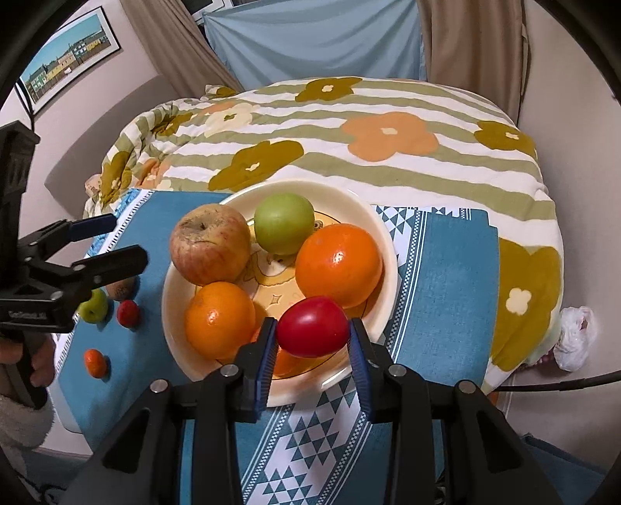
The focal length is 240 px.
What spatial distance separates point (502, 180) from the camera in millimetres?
397

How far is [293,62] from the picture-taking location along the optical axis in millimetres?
1043

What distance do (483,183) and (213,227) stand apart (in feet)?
1.803

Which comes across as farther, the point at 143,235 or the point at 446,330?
the point at 143,235

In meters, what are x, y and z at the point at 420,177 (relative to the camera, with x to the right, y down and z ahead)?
(0.248, -0.200, 0.477)

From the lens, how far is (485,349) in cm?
13.0

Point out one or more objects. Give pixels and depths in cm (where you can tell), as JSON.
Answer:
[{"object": "red fruit", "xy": [128, 313], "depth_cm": 20.7}, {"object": "small green apple", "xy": [93, 307]}, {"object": "small orange fruit", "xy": [95, 362]}, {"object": "red tomato", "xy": [313, 326], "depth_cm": 10.2}, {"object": "cream bowl", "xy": [388, 249], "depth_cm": 16.1}, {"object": "wrinkled apple", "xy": [212, 243], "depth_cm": 16.3}]

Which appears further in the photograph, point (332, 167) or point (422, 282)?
point (332, 167)

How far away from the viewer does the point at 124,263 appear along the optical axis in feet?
0.345

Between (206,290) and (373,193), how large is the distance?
430 millimetres

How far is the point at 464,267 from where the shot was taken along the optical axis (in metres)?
0.167

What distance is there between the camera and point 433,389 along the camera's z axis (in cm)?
6.6

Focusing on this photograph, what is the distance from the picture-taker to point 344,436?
134mm

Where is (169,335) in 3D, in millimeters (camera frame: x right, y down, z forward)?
(-117, 57, 164)

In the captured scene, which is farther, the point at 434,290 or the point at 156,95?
the point at 156,95

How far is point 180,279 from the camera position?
0.662ft

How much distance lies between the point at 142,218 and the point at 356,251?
1.257 feet

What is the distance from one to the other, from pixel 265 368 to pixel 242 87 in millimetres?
1787
